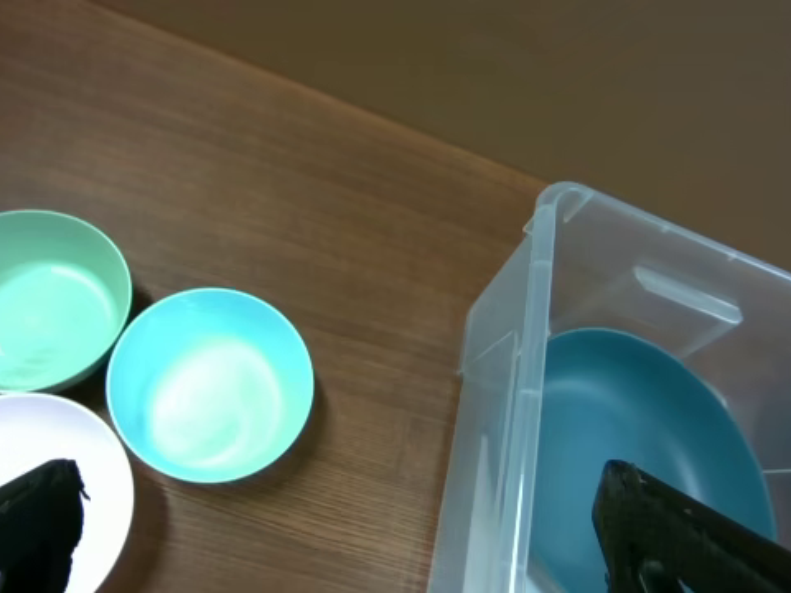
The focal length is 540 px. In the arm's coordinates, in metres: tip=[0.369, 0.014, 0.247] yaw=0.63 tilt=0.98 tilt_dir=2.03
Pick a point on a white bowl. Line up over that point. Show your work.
White bowl: pixel (14, 430)
Spot straight below the gripper: (234, 559)
Error right in the image ≈ -0.131 m
Error up in the image ≈ 0.061 m
Image right, in the arm's axes = (cos(yaw), sin(yaw)) = (cos(0.63), sin(0.63)) = (0.808, 0.589)
Image up, in the arm's axes = (-sin(yaw), cos(yaw)) = (-0.589, 0.808)
Move = error right × image right + error up × image up = -0.131 × (0.808, 0.589) + 0.061 × (-0.589, 0.808) = (-0.142, -0.028) m
New position = tip + move = (0.369, 0.014) + (-0.142, -0.028) = (0.227, -0.014) m
Length of the move = √((-0.142)² + (-0.028)²) = 0.145 m
Already lined up (within 0.02 m)? 0.145 ≥ 0.02, so no
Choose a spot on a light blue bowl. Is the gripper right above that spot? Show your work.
Light blue bowl: pixel (211, 381)
Spot straight below the gripper: (234, 559)
Error right in the image ≈ -0.026 m
Error up in the image ≈ 0.108 m
Image right, in the arm's axes = (cos(yaw), sin(yaw)) = (cos(0.63), sin(0.63)) = (0.808, 0.589)
Image up, in the arm's axes = (-sin(yaw), cos(yaw)) = (-0.589, 0.808)
Move = error right × image right + error up × image up = -0.026 × (0.808, 0.589) + 0.108 × (-0.589, 0.808) = (-0.085, 0.072) m
New position = tip + move = (0.369, 0.014) + (-0.085, 0.072) = (0.284, 0.086) m
Length of the move = √((-0.085)² + 0.072²) = 0.111 m
Lined up (within 0.02 m)? 0.111 ≥ 0.02, so no
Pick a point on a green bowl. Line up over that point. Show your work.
Green bowl: pixel (17, 298)
Spot straight below the gripper: (234, 559)
Error right in the image ≈ -0.160 m
Error up in the image ≈ 0.154 m
Image right, in the arm's axes = (cos(yaw), sin(yaw)) = (cos(0.63), sin(0.63)) = (0.808, 0.589)
Image up, in the arm's axes = (-sin(yaw), cos(yaw)) = (-0.589, 0.808)
Move = error right × image right + error up × image up = -0.160 × (0.808, 0.589) + 0.154 × (-0.589, 0.808) = (-0.220, 0.030) m
New position = tip + move = (0.369, 0.014) + (-0.220, 0.030) = (0.149, 0.044) m
Length of the move = √((-0.220)² + 0.030²) = 0.222 m
Already lined up (within 0.02 m)? 0.222 ≥ 0.02, so no
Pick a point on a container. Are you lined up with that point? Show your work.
Container: pixel (607, 269)
Spot straight below the gripper: (234, 559)
Error right in the image ≈ 0.236 m
Error up in the image ≈ 0.186 m
Image right, in the arm's axes = (cos(yaw), sin(yaw)) = (cos(0.63), sin(0.63)) = (0.808, 0.589)
Image up, in the arm's axes = (-sin(yaw), cos(yaw)) = (-0.589, 0.808)
Move = error right × image right + error up × image up = 0.236 × (0.808, 0.589) + 0.186 × (-0.589, 0.808) = (0.081, 0.289) m
New position = tip + move = (0.369, 0.014) + (0.081, 0.289) = (0.450, 0.303) m
Length of the move = √(0.081² + 0.289²) = 0.300 m
Lined up (within 0.02 m)? 0.300 ≥ 0.02, so no
